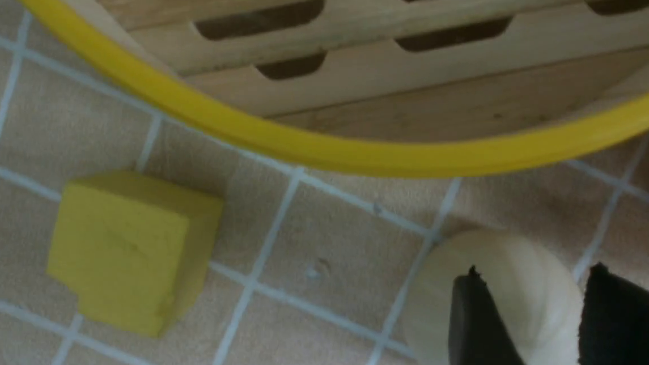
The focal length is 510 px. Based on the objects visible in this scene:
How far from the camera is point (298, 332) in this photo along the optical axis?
0.172 meters

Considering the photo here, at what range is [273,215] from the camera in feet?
0.557

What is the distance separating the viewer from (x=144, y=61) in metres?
0.102

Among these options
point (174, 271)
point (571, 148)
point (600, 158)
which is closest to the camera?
point (571, 148)

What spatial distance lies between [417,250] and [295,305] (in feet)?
0.146

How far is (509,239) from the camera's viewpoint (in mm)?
156

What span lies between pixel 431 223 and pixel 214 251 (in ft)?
0.237

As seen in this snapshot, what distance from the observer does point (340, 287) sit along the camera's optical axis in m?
0.170

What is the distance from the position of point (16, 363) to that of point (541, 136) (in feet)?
0.591

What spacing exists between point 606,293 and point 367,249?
8.2 cm

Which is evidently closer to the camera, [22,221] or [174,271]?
[174,271]

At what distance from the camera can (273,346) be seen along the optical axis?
0.172 m

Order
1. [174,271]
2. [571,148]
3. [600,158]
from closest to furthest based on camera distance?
[571,148] < [174,271] < [600,158]

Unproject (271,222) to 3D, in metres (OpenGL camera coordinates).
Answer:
(-0.017, -0.013, -0.170)

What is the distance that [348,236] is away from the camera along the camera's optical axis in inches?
6.65

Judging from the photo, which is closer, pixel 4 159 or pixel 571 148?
pixel 571 148

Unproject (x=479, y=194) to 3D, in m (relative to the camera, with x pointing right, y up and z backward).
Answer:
(0.050, -0.004, -0.166)

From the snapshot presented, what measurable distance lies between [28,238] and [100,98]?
5.3 cm

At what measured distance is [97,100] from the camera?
17.1 cm

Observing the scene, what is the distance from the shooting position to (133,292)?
0.138 m

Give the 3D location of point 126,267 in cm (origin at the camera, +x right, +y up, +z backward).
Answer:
(-5.3, -2.3, -13.8)

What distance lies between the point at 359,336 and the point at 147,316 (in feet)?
0.228
